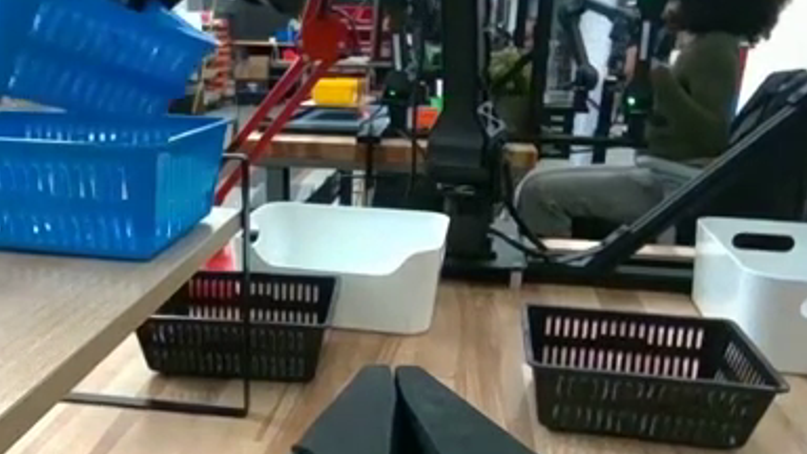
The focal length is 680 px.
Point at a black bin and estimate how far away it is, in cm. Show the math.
Position in the image: (660, 379)
Edges: (534, 368), (788, 389)
Apparent span = √((788 - 534)² + (389 - 368)²) = 255 px
Real span ≈ 15.1 cm
Distance = focal length × real span / apparent span = 680 × 15.1 / 255 = 40.3 cm
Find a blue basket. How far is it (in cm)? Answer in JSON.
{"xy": [30, 181], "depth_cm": 33.2}
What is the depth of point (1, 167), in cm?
33.2
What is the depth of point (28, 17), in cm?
39.7
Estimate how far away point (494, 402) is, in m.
0.499
